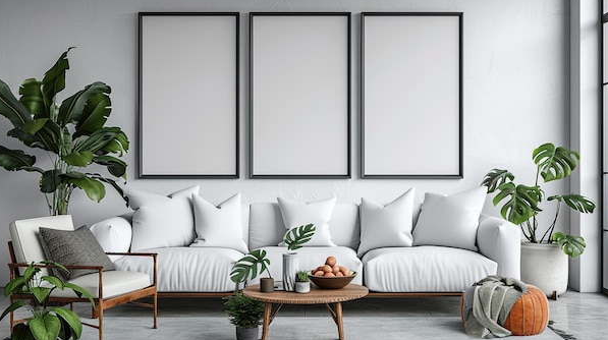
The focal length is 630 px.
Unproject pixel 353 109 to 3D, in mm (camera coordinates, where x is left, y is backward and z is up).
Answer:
(-464, -5901, 563)

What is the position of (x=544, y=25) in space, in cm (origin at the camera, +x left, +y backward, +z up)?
(-225, -595, 135)

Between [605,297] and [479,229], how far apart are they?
1.39 meters

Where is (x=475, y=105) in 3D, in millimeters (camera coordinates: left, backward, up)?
(-1602, -5941, 605)

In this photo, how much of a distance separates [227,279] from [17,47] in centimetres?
313

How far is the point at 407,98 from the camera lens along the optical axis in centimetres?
589

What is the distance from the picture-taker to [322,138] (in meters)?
5.88

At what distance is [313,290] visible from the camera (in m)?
3.84

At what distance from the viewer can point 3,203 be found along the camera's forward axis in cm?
590

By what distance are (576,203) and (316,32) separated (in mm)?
2742

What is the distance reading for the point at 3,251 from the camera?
19.3 ft

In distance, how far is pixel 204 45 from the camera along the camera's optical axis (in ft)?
19.3

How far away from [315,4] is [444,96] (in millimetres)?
1475

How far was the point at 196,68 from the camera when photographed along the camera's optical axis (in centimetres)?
589

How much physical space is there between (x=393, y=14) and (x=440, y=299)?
261 cm

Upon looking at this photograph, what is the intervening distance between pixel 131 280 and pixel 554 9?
177 inches

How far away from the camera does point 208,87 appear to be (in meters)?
5.89

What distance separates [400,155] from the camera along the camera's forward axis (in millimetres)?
5888
